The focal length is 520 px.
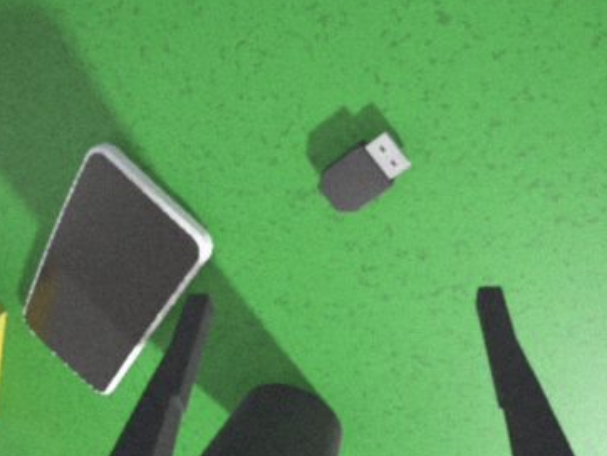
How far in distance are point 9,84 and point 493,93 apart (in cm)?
21.8

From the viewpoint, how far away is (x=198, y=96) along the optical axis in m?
0.19

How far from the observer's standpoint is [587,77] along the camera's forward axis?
145mm

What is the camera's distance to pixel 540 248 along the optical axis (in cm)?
17.5

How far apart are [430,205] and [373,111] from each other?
0.04 m

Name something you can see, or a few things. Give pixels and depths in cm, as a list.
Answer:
- phone [111, 269]: 23.2 cm
- plug [363, 173]: 17.5 cm

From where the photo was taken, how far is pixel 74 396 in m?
0.31

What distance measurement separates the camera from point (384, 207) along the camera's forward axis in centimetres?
18.7

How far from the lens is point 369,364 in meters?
0.22

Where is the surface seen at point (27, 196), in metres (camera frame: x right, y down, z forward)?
(-0.145, -0.015, 0.244)

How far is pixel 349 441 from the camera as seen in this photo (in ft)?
0.81

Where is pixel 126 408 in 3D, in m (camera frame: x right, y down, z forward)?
(-0.110, 0.108, 0.292)

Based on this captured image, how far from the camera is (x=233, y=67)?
7.18 inches
